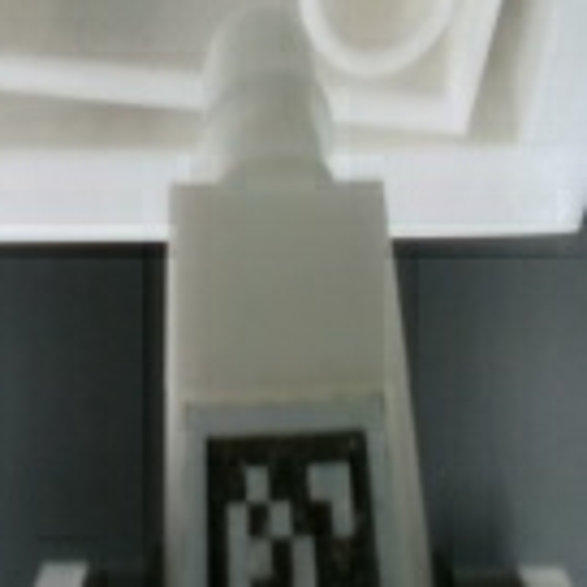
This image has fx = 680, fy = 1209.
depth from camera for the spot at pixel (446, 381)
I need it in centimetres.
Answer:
Roughly 27.3 cm.
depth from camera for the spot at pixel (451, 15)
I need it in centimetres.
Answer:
Roughly 15.3 cm.
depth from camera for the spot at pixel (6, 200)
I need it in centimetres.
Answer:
Roughly 16.9 cm.
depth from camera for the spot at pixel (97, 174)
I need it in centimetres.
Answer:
Roughly 16.6 cm.
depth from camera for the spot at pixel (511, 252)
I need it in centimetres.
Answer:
Roughly 23.4 cm.
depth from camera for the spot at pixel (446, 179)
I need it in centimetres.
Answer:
Roughly 17.1 cm.
